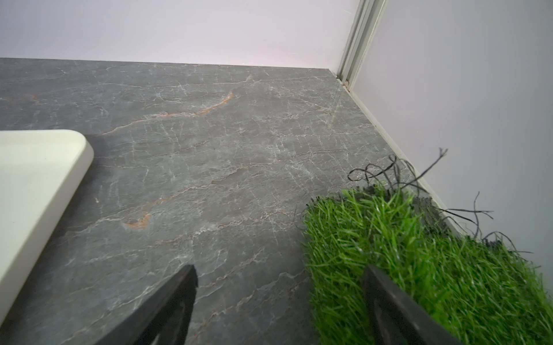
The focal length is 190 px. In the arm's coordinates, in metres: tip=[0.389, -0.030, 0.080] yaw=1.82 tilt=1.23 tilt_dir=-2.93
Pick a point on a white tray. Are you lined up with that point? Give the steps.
White tray: pixel (49, 181)
Where the gripper would land if lowered vertically: (270, 307)
Offset right in the image ~ -0.203 m
Offset up in the image ~ 0.082 m
Image right, in the arm's axes = (cos(yaw), sin(yaw)) = (cos(1.82), sin(1.82)) = (-0.247, 0.969)
Image up, in the arm's axes = (-sin(yaw), cos(yaw)) = (-0.969, -0.247)
Move = offset right * image right + offset up * image up = -0.203 * (-0.247, 0.969) + 0.082 * (-0.969, -0.247) = (-0.029, -0.217) m
Goal = tip + move = (0.389, -0.030) + (-0.029, -0.217) = (0.360, -0.247) m
Distance to move = sqrt((-0.029)**2 + (-0.217)**2) = 0.219 m
Lined up (within 0.02 m)? 0.219 >= 0.02, so no
